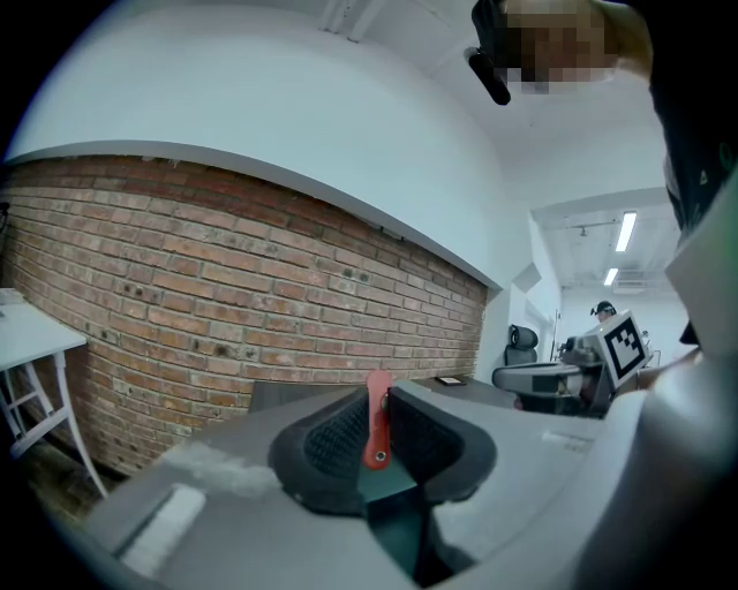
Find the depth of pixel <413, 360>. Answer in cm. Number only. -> 79.5
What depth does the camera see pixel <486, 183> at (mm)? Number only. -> 901
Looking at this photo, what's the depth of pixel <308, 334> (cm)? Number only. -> 56.0
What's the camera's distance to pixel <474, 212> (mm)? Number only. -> 816
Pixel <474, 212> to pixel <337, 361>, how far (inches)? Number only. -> 40.0
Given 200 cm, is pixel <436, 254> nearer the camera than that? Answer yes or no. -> yes
